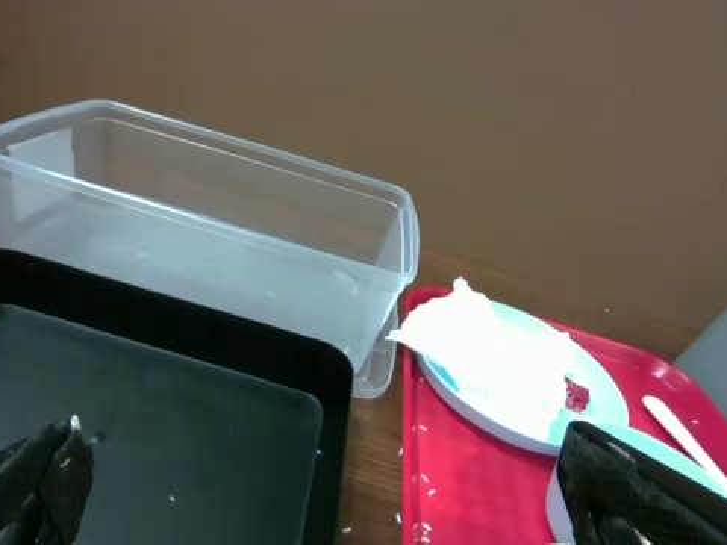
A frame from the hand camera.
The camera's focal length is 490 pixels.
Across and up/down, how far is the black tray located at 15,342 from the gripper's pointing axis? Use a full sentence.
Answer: The sideways and vertical offset from the gripper's axis to the black tray located at 15,342 is 201 mm left and 108 mm down.
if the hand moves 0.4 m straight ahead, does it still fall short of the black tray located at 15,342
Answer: No
